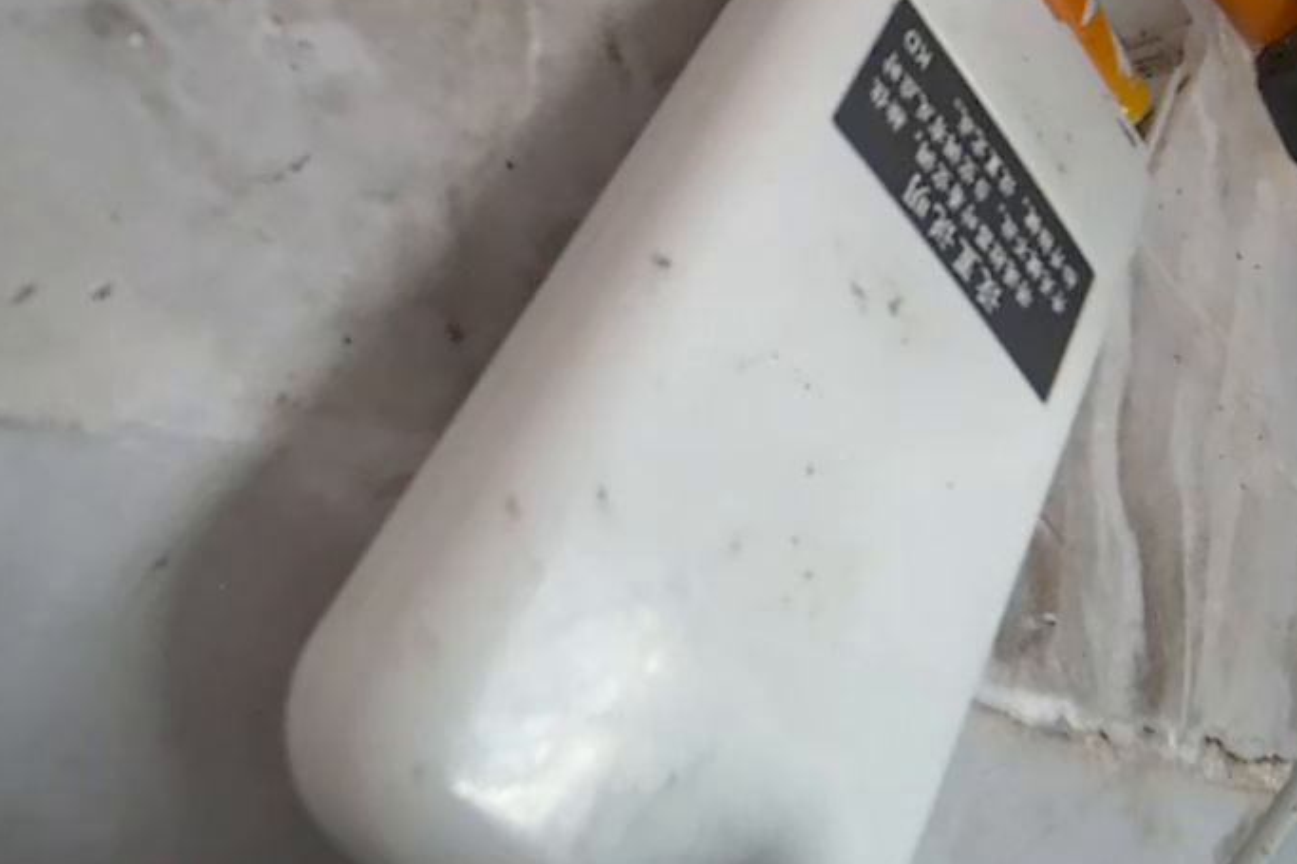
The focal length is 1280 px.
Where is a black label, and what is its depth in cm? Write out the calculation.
Pixel: (914, 116)
Edges: (868, 56), (1072, 330)
Span in the image = √((1072 - 868)² + (330 - 56)²) = 342 px
True span ≈ 3.5 cm
Distance from the camera = focal length × true span / span in the image = 1280 × 3.5 / 342 = 13.1 cm
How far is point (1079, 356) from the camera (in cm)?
13.2
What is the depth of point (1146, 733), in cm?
16.8
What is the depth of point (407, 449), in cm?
10.8
